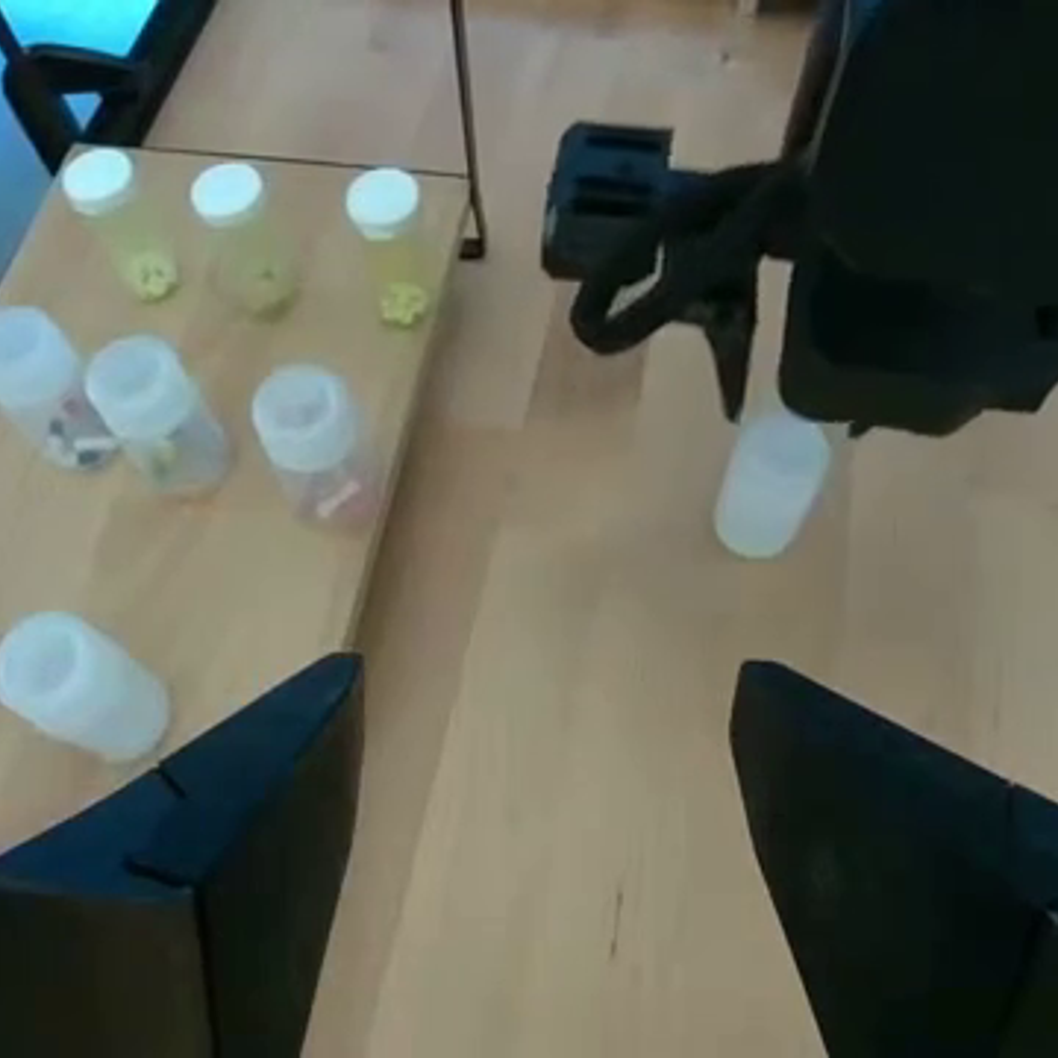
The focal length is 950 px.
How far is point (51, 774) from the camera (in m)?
0.323
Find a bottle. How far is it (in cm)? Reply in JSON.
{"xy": [774, 486], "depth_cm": 34.1}
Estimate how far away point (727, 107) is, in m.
0.497
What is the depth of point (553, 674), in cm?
37.3
